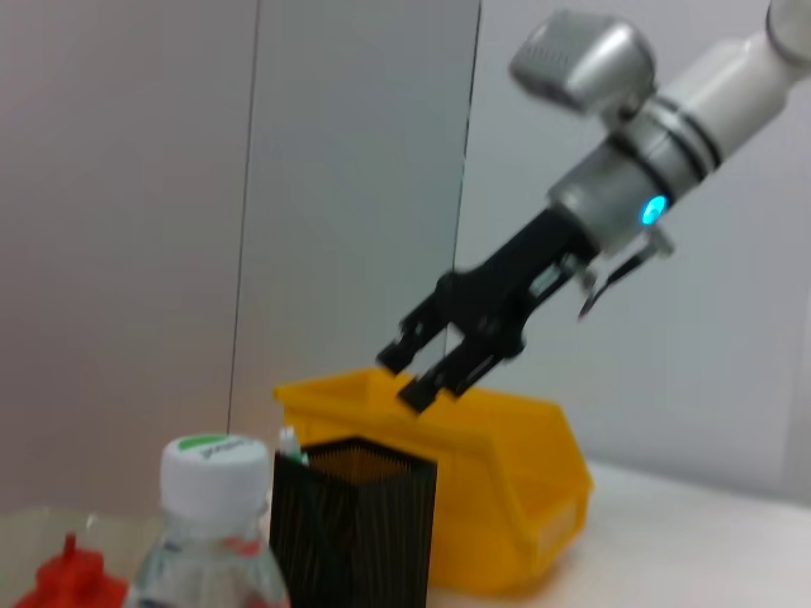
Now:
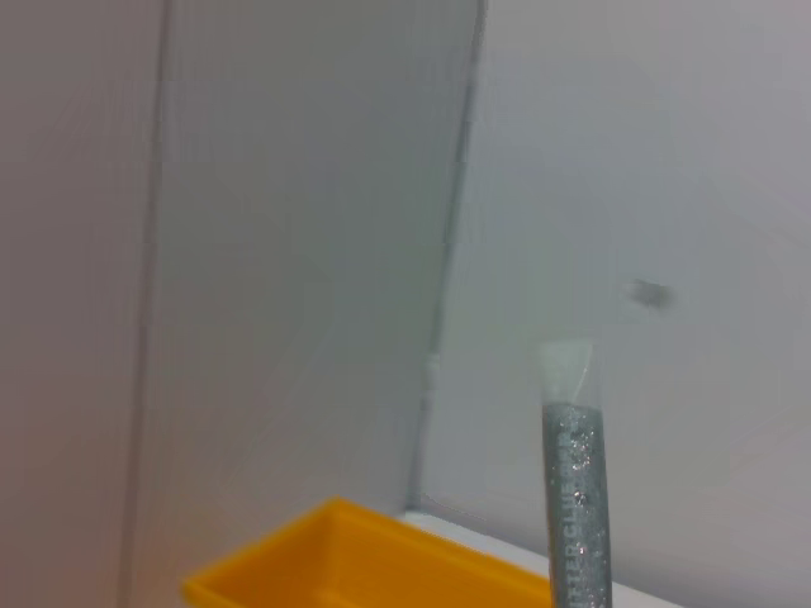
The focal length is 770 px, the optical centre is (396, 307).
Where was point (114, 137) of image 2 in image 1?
[224, 112]
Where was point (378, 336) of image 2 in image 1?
[403, 280]
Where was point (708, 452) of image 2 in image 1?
[668, 359]
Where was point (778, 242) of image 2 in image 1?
[706, 190]
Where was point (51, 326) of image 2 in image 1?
[191, 226]
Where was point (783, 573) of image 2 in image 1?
[735, 450]
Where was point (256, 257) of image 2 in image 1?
[312, 203]
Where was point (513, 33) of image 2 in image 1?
[496, 52]
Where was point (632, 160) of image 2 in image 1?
[592, 139]
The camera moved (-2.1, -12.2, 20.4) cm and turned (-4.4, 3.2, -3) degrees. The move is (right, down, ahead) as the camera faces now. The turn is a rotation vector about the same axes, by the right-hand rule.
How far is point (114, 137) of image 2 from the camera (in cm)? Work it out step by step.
Same point in image 1: (224, 112)
Lens distortion: small
With the camera's turn undone = (224, 112) rotated by (4.4, -3.2, 3) degrees = (186, 34)
Disparity in y = 34 - 137 = -103 px
Pixels from centre = 34 - 307 = -273 px
Depth = (focal length × move down - pixels from centre × move ahead) / disparity = (770 × (-12.2) - (-273) × 20.4) / (-103) = (-9394 - (-5569.2)) / (-103) = -3824.8 / (-103) = 37.1 cm
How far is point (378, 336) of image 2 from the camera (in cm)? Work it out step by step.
Same point in image 1: (403, 280)
Lens distortion: small
With the camera's turn undone = (403, 280) rotated by (4.4, -3.2, 3) degrees = (363, 220)
Disparity in y = 220 - 336 = -116 px
Pixels from centre = 220 - 307 = -87 px
Depth = (focal length × move down - pixels from centre × move ahead) / disparity = (770 × (-12.2) - (-87) × 20.4) / (-116) = (-9394 - (-1774.8)) / (-116) = -7619.2 / (-116) = 65.7 cm
